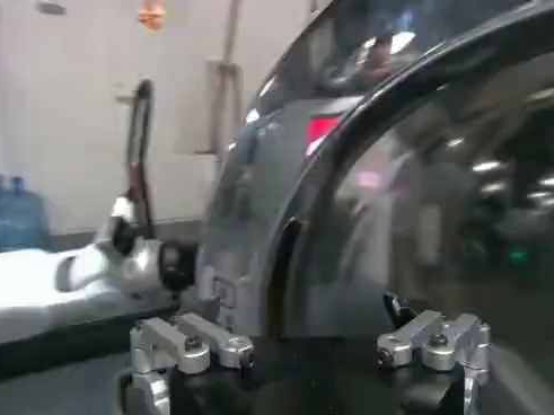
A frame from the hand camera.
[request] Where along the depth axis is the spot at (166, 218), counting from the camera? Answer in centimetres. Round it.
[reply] 353 centimetres.
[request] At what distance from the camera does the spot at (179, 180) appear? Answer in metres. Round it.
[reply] 3.52 metres.
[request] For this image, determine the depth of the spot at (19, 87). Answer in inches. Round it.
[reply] 114 inches.
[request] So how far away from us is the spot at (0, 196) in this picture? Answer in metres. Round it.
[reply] 2.60 metres.
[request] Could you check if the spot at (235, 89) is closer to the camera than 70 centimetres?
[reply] No.
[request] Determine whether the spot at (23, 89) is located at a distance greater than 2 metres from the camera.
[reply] Yes.
